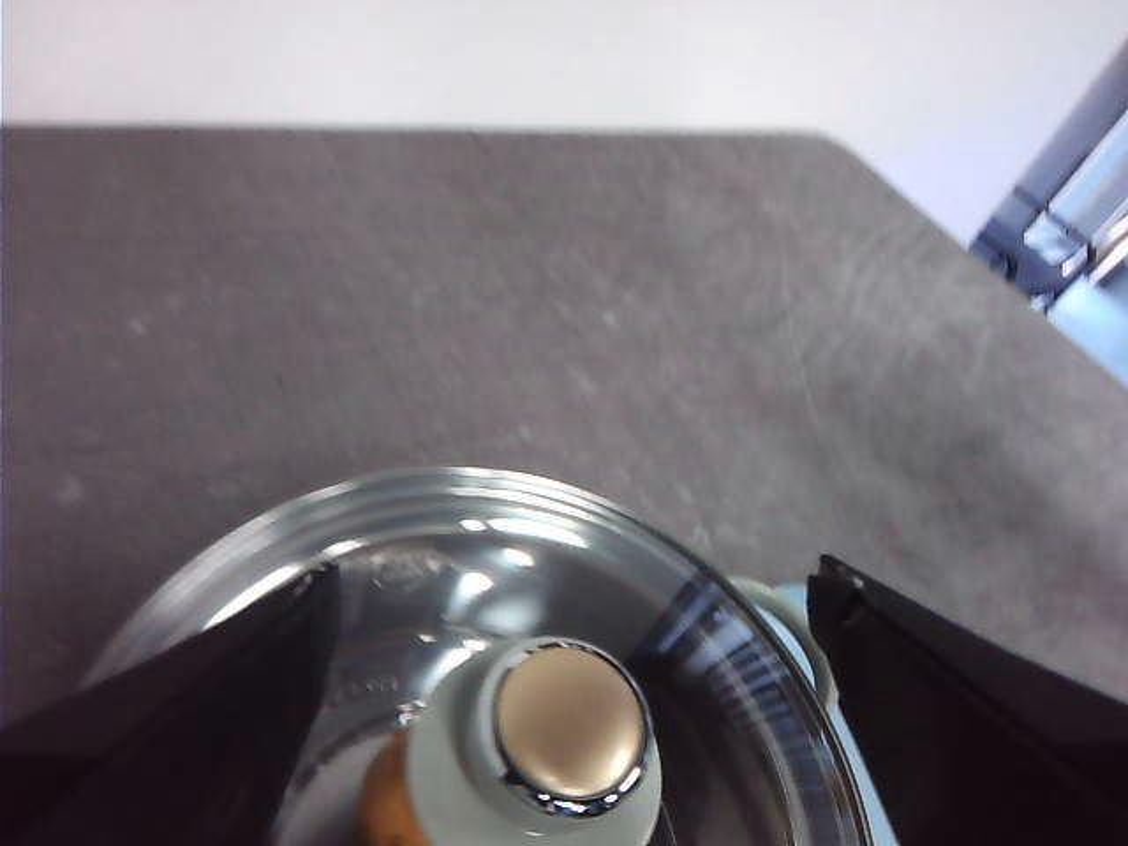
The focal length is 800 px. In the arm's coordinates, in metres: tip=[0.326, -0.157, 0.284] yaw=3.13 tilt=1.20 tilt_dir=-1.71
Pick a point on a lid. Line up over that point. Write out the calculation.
Lid: at (478, 584)
Where the gripper would land: (455, 829)
Gap right in the picture ≈ 0.009 m
Gap up in the picture ≈ 0.120 m
Picture right, in the arm's axes = (cos(yaw), sin(yaw)) = (cos(3.13), sin(3.13)) = (-1.000, 0.012)
Picture up, in the arm's axes = (-sin(yaw), cos(yaw)) = (-0.012, -1.000)
Move = gap right × picture right + gap up × picture up = 0.009 × (-1.000, 0.012) + 0.120 × (-0.012, -1.000) = (-0.010, -0.120) m
Target = tip + move = (0.326, -0.157) + (-0.010, -0.120) = (0.316, -0.277) m
Distance to move = √((-0.010)² + (-0.120)²) = 0.120 m
Lined up to begin with (within 0.02 m)? 0.120 ≥ 0.02, so no
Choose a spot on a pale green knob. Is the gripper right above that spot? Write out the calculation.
Pale green knob: at (564, 730)
Where the gripper would land: (455, 829)
Gap right in the picture ≈ 0.022 m
Gap up in the picture ≈ 0.017 m
Picture right, in the arm's axes = (cos(yaw), sin(yaw)) = (cos(3.13), sin(3.13)) = (-1.000, 0.012)
Picture up, in the arm's axes = (-sin(yaw), cos(yaw)) = (-0.012, -1.000)
Move = gap right × picture right + gap up × picture up = 0.022 × (-1.000, 0.012) + 0.017 × (-0.012, -1.000) = (-0.022, -0.017) m
Target = tip + move = (0.326, -0.157) + (-0.022, -0.017) = (0.304, -0.174) m
Distance to move = √((-0.022)² + (-0.017)²) = 0.028 m
Lined up (within 0.02 m)? 0.028 ≥ 0.02, so no
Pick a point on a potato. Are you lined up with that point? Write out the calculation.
Potato: at (383, 799)
Where the gripper would land: (455, 829)
Gap right in the picture ≈ -0.014 m
Gap up in the picture ≈ 0.039 m
Picture right, in the arm's axes = (cos(yaw), sin(yaw)) = (cos(3.13), sin(3.13)) = (-1.000, 0.012)
Picture up, in the arm's axes = (-sin(yaw), cos(yaw)) = (-0.012, -1.000)
Move = gap right × picture right + gap up × picture up = -0.014 × (-1.000, 0.012) + 0.039 × (-0.012, -1.000) = (0.014, -0.039) m
Target = tip + move = (0.326, -0.157) + (0.014, -0.039) = (0.340, -0.196) m
Distance to move = √(0.014² + (-0.039)²) = 0.041 m
Lined up (within 0.02 m)? 0.041 ≥ 0.02, so no
